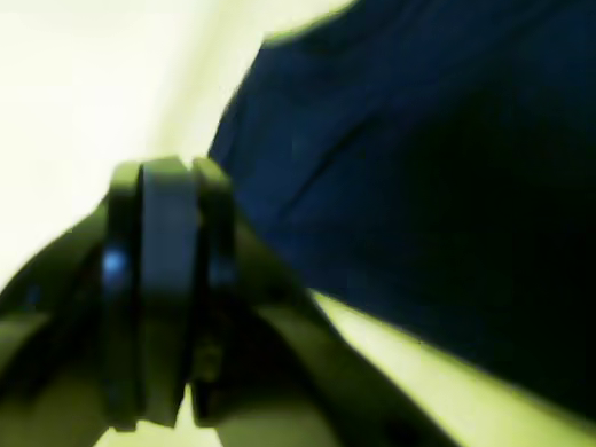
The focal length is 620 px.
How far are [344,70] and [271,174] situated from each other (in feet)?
0.130

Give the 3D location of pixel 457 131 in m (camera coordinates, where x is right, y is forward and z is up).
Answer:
(0.046, 0.201, 0.028)

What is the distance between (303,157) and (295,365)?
0.435 ft

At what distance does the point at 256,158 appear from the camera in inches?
7.81

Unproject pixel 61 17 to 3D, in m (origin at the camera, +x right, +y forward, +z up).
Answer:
(-0.078, 0.196, 0.069)

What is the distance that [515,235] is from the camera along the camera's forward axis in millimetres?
200

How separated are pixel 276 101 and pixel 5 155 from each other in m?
0.091

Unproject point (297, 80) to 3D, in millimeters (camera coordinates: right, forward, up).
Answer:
(-1, 200, 45)

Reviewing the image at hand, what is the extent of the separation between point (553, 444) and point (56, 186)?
166 mm

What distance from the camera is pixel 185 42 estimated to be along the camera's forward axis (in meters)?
0.198

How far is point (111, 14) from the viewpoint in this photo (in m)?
0.197

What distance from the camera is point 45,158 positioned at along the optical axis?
192 millimetres

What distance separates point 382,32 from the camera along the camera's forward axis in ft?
0.665

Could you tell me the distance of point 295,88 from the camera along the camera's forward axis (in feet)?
0.657

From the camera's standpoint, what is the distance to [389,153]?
0.201 meters

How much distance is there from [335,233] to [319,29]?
0.212ft

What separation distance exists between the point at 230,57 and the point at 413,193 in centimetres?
7.0

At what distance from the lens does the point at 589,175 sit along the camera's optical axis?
202 millimetres
